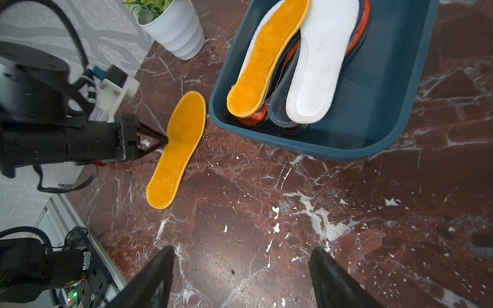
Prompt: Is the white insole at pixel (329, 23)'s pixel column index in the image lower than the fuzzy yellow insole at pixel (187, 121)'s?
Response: no

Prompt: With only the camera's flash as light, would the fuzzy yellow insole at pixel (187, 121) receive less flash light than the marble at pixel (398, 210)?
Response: yes

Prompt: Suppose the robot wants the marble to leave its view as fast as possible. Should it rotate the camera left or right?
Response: left

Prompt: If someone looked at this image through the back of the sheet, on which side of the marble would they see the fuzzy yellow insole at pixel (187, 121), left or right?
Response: right

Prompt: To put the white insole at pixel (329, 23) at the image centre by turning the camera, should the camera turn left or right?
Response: right

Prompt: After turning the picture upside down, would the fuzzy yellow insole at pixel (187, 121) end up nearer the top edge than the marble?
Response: no

